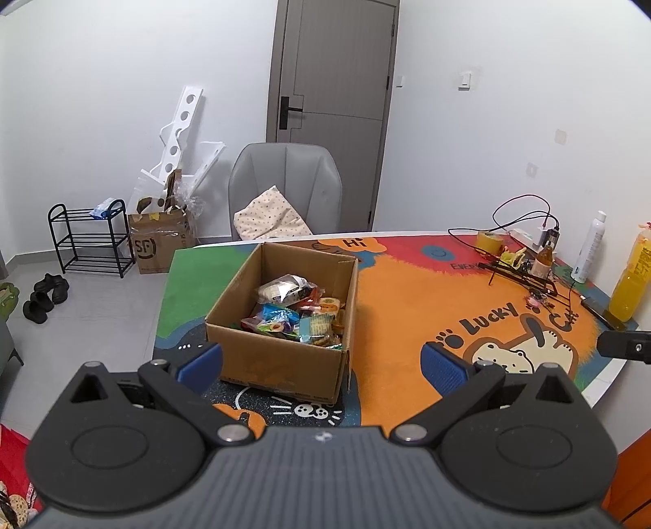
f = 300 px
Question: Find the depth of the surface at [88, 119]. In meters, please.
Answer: Roughly 1.438 meters

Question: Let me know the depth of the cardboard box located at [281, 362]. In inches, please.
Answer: Roughly 12.3 inches

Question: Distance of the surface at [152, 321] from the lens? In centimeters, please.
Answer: Roughly 147.8 centimeters

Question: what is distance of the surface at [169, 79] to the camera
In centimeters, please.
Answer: Roughly 152.5 centimeters

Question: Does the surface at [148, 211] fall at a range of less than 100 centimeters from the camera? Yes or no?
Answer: No

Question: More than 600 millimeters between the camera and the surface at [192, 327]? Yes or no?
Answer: No

